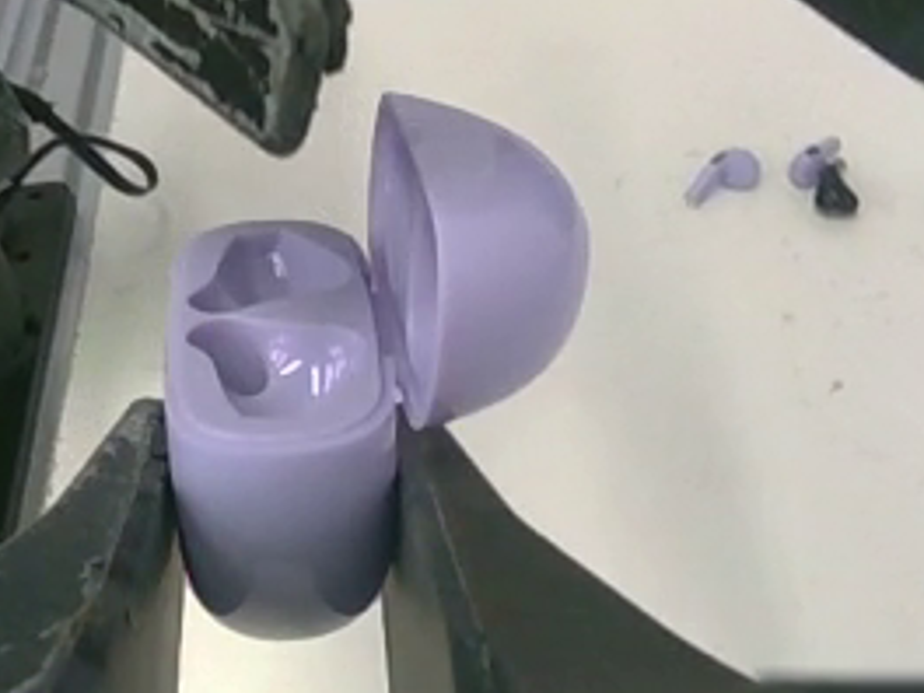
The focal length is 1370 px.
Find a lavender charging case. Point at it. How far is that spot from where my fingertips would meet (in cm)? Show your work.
Where the fingertips would meet: at (289, 433), depth ~ 14.9 cm
Lavender charging case: at (309, 341), depth ~ 12.5 cm
Forward = object depth - fingertip depth = 12.5 - 14.9 = -2.4 cm
Right of the fingertips ~ 0.2 cm
Down from the fingertips ~ -1.1 cm
Distance = sqrt(forward**2 + right**2 + down**2) = sqrt((-2.4)**2 + 0.2**2 + (-1.1)**2) = 2.6 cm
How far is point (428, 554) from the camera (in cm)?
10.4
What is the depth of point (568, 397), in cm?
47.0
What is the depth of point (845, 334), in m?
0.47
